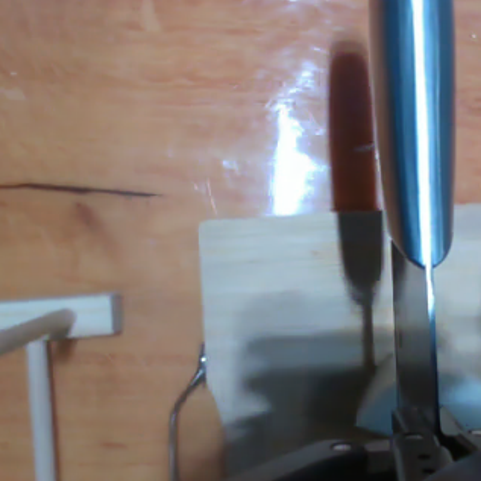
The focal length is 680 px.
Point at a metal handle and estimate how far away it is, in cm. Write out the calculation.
Pixel: (411, 12)
Edge pixels: (376, 129), (453, 126)
Apparent size = sqrt((453 - 376)^2 + (129 - 126)^2) = 77 px
Real size: about 2.0 cm
Distance = focal length * real size / apparent size = 680 * 2.0 / 77 = 17.7 cm
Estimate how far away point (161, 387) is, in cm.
34.6
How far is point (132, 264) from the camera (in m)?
0.346
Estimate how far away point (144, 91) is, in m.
0.345
